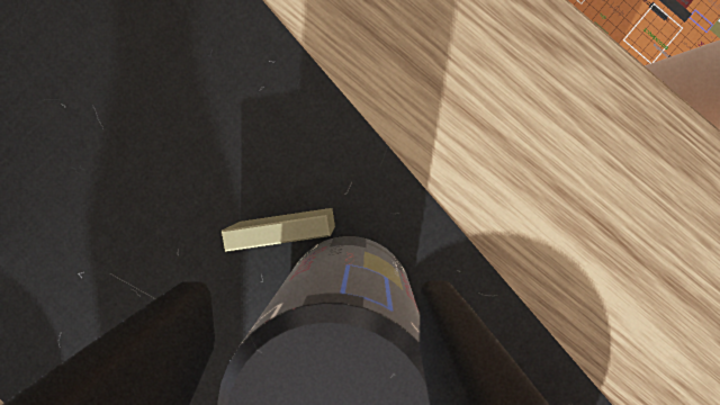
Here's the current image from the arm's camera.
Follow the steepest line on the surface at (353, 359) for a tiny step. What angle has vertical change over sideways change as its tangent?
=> 0 deg
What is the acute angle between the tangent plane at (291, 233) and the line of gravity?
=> 89 deg
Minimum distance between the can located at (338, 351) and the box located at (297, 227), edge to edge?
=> 0.5 centimetres
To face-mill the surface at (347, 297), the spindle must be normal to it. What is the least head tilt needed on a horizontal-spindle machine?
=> 0 deg
